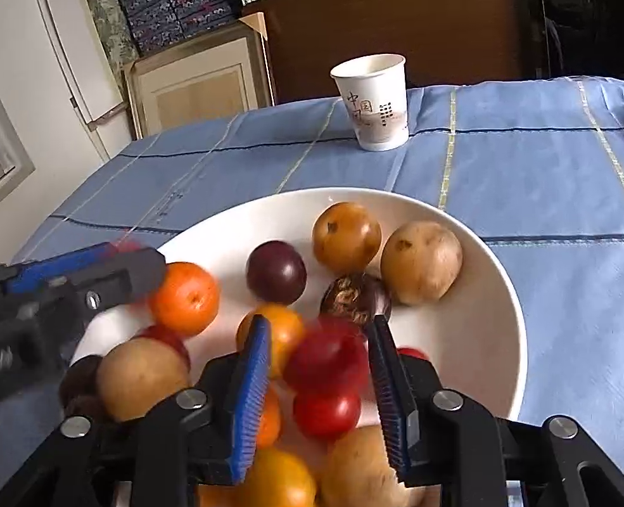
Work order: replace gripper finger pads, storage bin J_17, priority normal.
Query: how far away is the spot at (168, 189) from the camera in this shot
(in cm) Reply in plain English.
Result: The depth is 44.5 centimetres.
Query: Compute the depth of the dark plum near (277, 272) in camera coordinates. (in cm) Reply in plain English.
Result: Looks like 22.5 centimetres.
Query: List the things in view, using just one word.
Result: Gripper, bowl, produce, cup, cloth, frame
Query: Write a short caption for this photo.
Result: A robotic gripper reaches into a white bowl of colorful round produce.
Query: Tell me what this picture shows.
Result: Black gripper fingers with blue ridged pads hover over a white bowl of red, orange, tan and dark purple round items on a blue cloth, with a paper cup behind it.
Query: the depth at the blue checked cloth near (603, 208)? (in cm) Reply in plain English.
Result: It's roughly 22.6 centimetres from the lens.
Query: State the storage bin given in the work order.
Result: The storage bin given is J_17.
